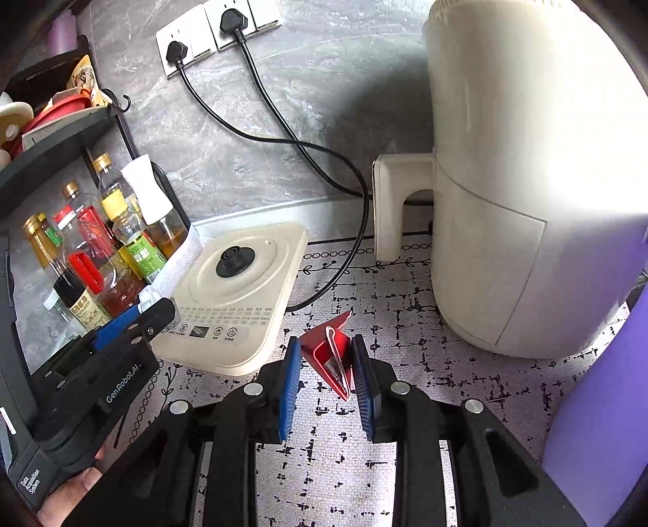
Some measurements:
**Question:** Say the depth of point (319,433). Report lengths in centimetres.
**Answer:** 16.7 cm

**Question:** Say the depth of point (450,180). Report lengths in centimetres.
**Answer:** 13.3 cm

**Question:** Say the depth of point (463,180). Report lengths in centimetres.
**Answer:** 11.8 cm

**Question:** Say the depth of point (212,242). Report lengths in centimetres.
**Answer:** 37.1 cm

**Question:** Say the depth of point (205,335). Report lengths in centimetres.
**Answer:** 23.1 cm

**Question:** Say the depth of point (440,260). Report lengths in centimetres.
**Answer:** 18.8 cm

